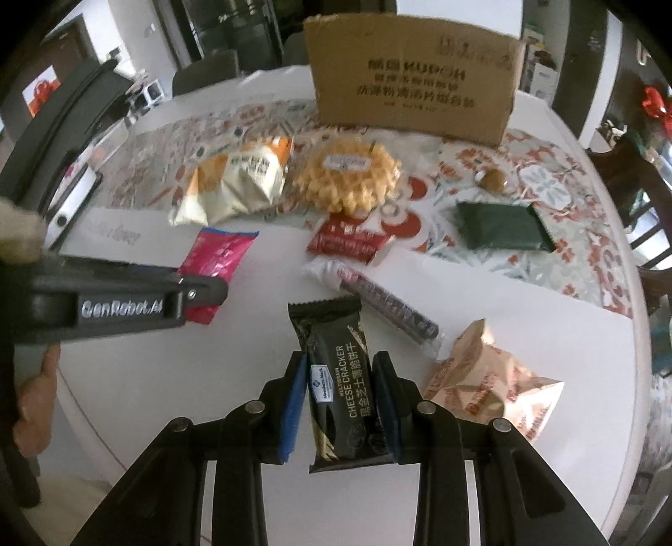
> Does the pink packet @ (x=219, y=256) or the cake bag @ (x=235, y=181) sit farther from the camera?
the cake bag
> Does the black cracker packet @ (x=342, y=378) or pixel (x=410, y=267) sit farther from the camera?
pixel (x=410, y=267)
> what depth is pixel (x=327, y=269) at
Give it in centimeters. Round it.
19 cm
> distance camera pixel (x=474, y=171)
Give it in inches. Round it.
9 in
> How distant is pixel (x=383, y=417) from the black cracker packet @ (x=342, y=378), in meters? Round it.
0.03 m
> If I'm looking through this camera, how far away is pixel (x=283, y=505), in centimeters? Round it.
12 cm
